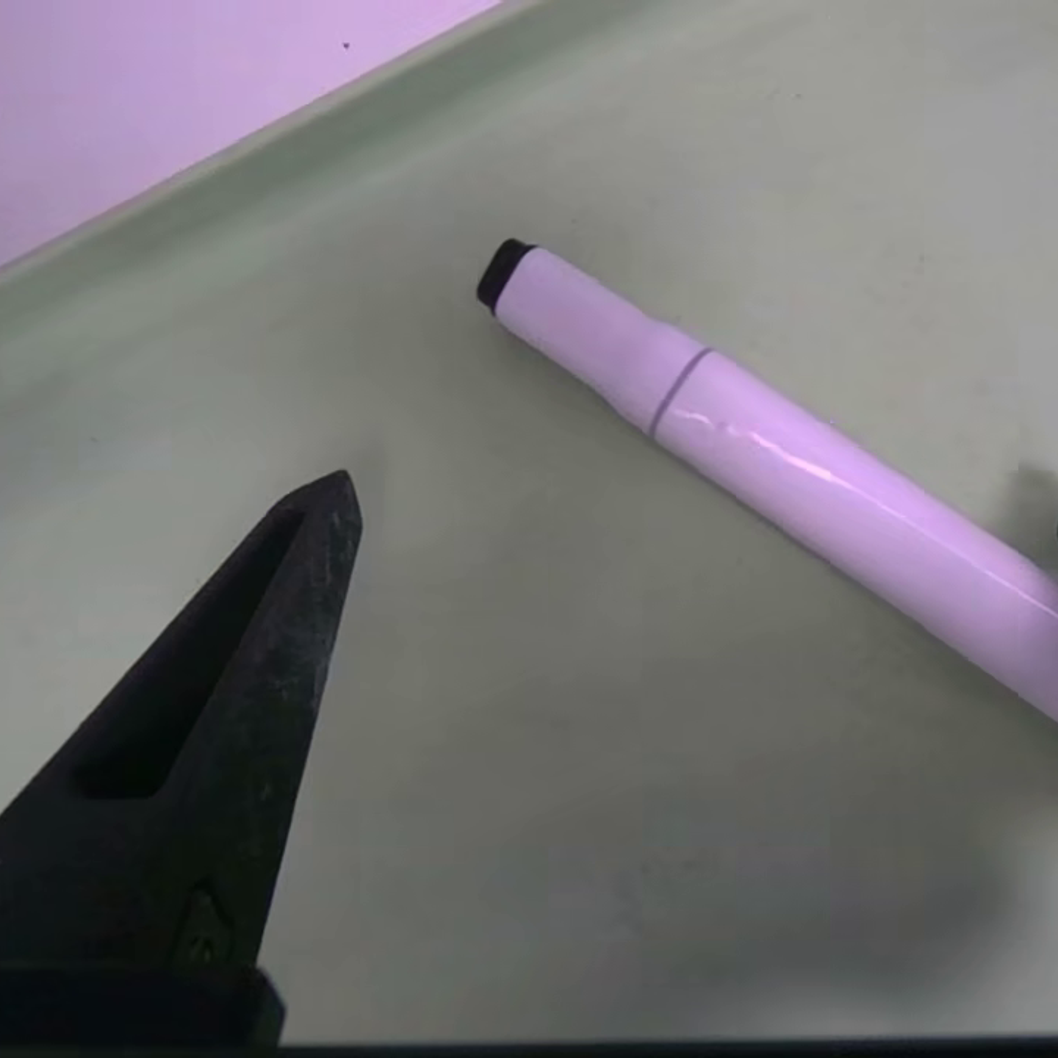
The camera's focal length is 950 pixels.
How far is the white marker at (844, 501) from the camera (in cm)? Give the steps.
Real size ≈ 1.6 cm
Opposite edges: (811, 550), (875, 457)
Size in pixels = √((875 − 811)² + (550 − 457)²) = 113 px
Depth = focal length × real size ÷ size in pixels = 950 × 1.6 ÷ 113 = 13.5 cm
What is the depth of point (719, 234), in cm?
15.0
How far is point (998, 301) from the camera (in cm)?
13.9
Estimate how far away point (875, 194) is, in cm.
14.4
